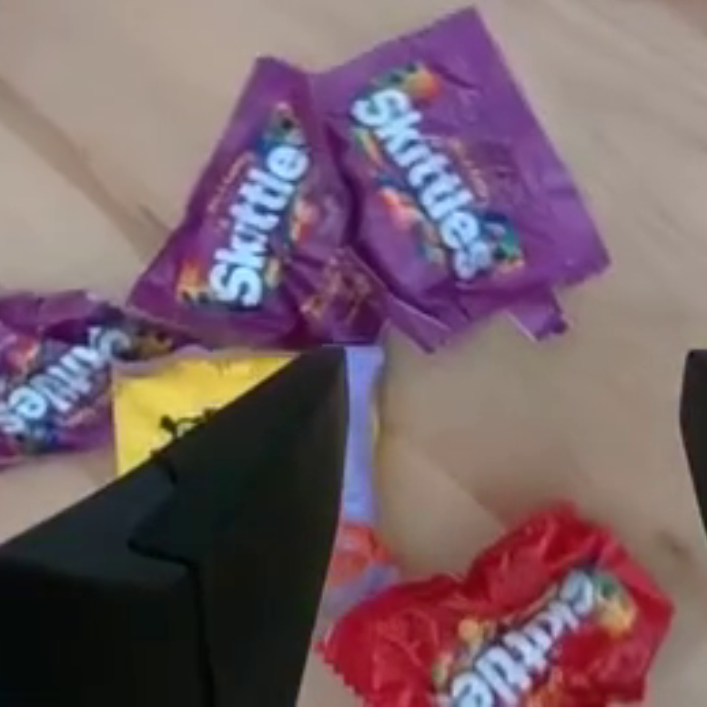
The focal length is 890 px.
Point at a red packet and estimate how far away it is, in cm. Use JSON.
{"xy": [498, 626], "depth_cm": 22.7}
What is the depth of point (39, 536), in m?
0.06
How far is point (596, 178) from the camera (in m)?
0.24
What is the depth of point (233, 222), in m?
0.24
